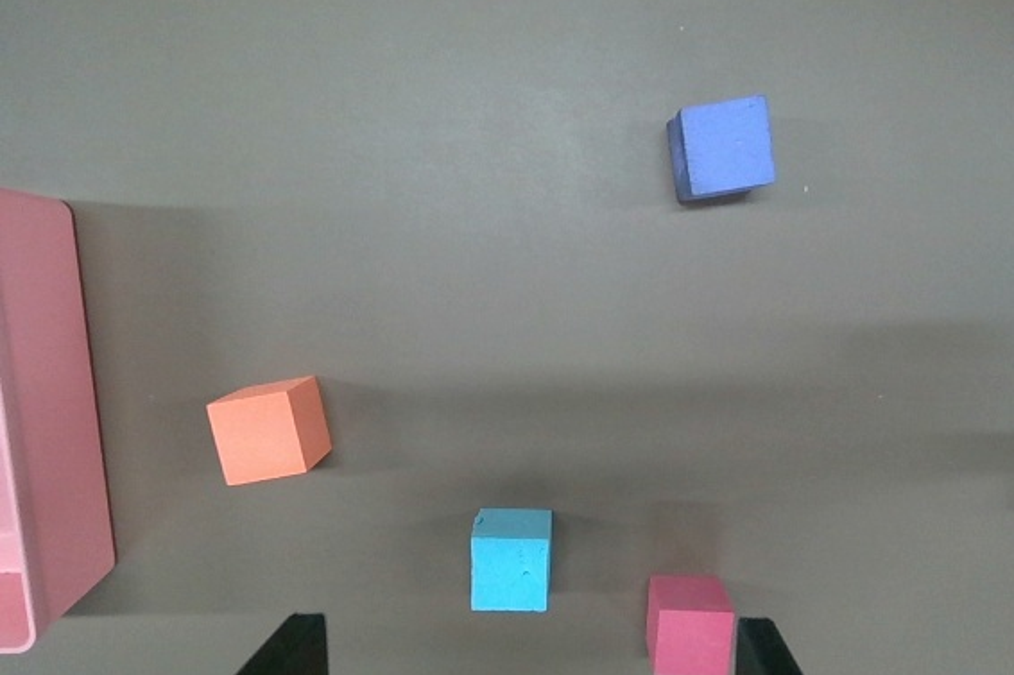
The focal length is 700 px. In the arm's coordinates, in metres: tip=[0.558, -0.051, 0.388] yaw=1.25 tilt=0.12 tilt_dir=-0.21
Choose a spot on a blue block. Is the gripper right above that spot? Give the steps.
Blue block: pixel (719, 140)
Going straight down, the gripper lands at: (559, 349)
Gap right in the image ≈ 0.112 m
Gap up in the image ≈ 0.150 m
Image right, in the arm's axes = (cos(yaw), sin(yaw)) = (cos(1.25), sin(1.25)) = (0.315, 0.949)
Image up, in the arm's axes = (-sin(yaw), cos(yaw)) = (-0.949, 0.315)
Move = gap right × image right + gap up × image up = 0.112 × (0.315, 0.949) + 0.150 × (-0.949, 0.315) = (-0.107, 0.154) m
Goal = tip + move = (0.558, -0.051) + (-0.107, 0.154) = (0.451, 0.103) m
Distance to move = √((-0.107)² + 0.154²) = 0.188 m
Lined up (within 0.02 m)? 0.188 ≥ 0.02, so no
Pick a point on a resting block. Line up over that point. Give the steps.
Resting block: pixel (511, 541)
Going straight down, the gripper lands at: (559, 349)
Gap right in the image ≈ -0.037 m
Gap up in the image ≈ -0.132 m
Image right, in the arm's axes = (cos(yaw), sin(yaw)) = (cos(1.25), sin(1.25)) = (0.315, 0.949)
Image up, in the arm's axes = (-sin(yaw), cos(yaw)) = (-0.949, 0.315)
Move = gap right × image right + gap up × image up = -0.037 × (0.315, 0.949) + (-0.132) × (-0.949, 0.315) = (0.114, -0.077) m
Goal = tip + move = (0.558, -0.051) + (0.114, -0.077) = (0.672, -0.128) m
Distance to move = √(0.114² + (-0.077)²) = 0.138 m
Lined up before the move (within 0.02 m)? 0.138 ≥ 0.02, so no
